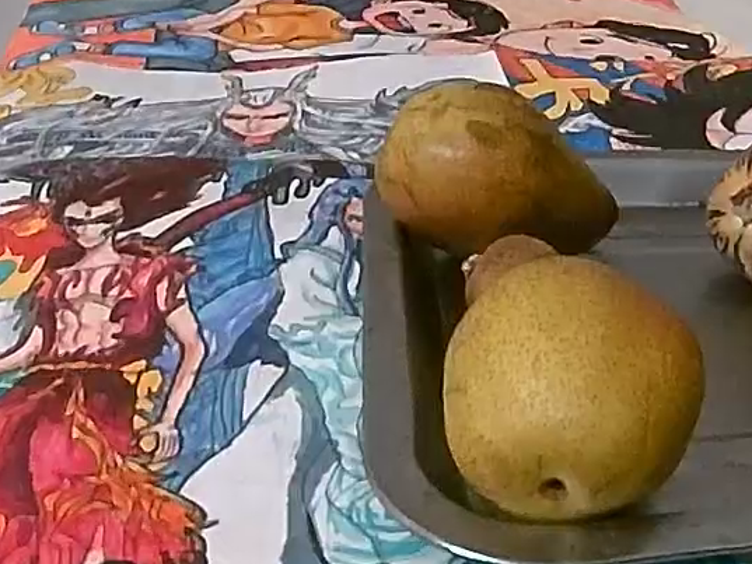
**Question:** Would you say the tan pear-shaped fruit at pixel (573, 375) is wider than 99 millimetres? (yes/no)
**Answer:** No.

**Question:** If the camera stays put, does the tan pear-shaped fruit at pixel (573, 375) need to go right or left to end up horizontally centred?
**Answer:** Left.

